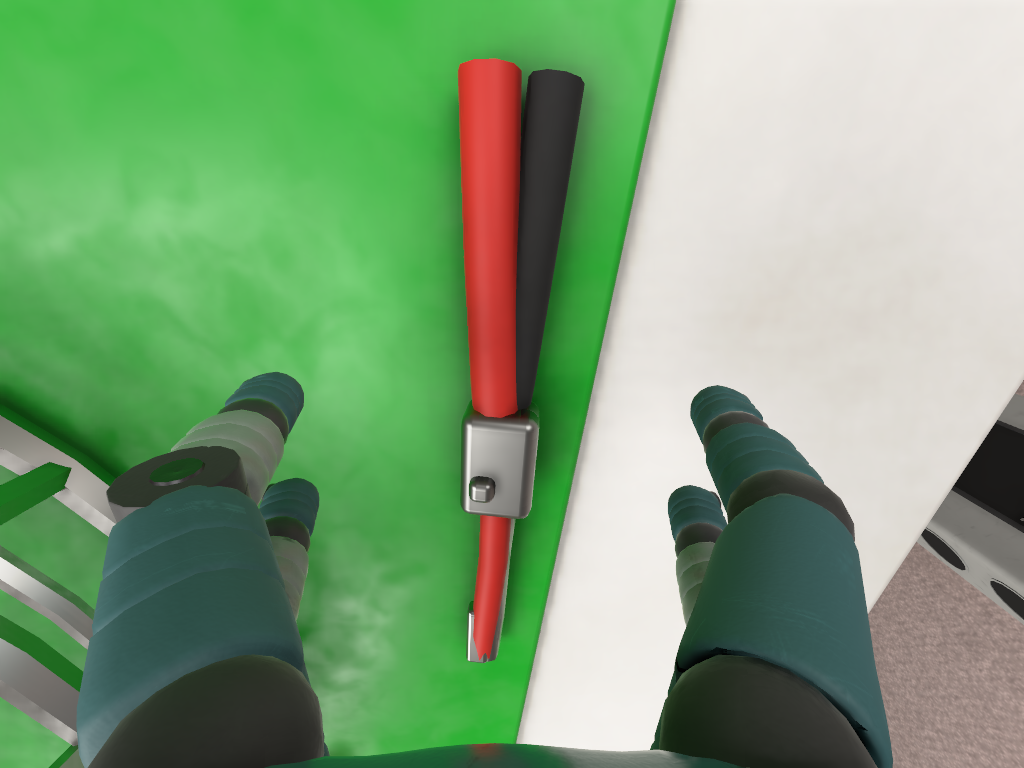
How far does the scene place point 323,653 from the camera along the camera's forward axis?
266 mm

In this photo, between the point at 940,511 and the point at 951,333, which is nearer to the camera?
the point at 951,333

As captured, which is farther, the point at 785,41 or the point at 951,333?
the point at 951,333

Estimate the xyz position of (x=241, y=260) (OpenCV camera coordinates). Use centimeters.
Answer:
(-11.6, -5.3, 16.8)

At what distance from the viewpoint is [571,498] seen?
233mm

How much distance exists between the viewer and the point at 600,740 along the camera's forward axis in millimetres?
331

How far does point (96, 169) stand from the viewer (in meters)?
0.154

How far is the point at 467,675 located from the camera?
0.913 feet

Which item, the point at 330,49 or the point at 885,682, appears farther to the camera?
the point at 885,682

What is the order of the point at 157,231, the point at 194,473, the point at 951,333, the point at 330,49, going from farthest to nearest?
the point at 951,333, the point at 157,231, the point at 330,49, the point at 194,473

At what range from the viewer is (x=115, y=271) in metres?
0.169

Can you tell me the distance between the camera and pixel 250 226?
16.3 cm

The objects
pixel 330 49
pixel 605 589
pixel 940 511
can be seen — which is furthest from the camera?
pixel 940 511

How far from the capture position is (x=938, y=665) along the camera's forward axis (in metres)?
1.167

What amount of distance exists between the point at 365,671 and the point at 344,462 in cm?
17.3

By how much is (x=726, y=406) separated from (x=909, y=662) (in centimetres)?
187.5

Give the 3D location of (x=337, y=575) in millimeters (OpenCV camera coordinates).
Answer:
(-106, 117, 239)

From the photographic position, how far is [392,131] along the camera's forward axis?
0.497 ft

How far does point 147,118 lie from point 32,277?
0.090m

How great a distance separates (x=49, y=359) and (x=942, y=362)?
17.39 inches

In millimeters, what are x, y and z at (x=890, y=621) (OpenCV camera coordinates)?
(1266, 794, 1310)

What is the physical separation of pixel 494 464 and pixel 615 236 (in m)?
0.112

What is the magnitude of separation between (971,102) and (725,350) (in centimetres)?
13.3
